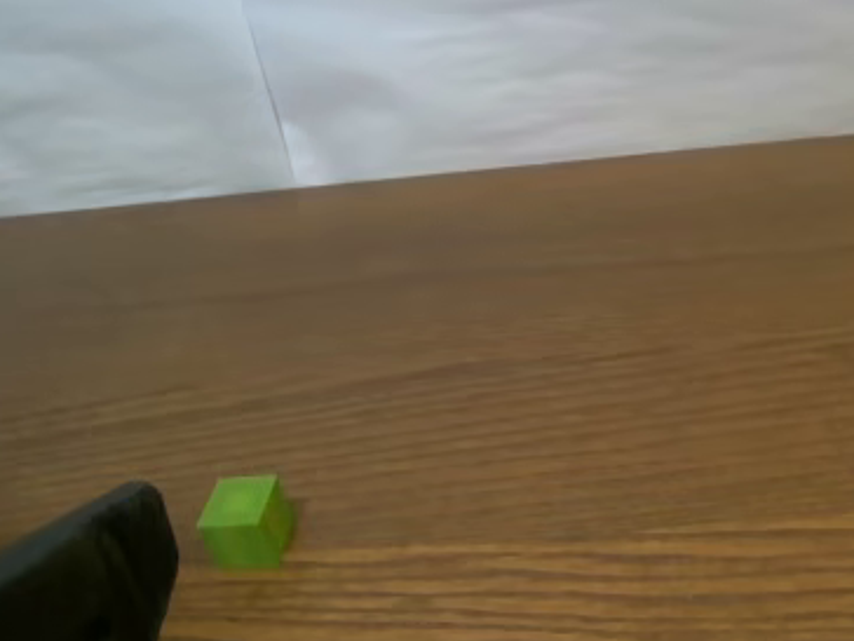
1. Tell the distance of the fingers tips to the green cube. (in centimetres)
25.2
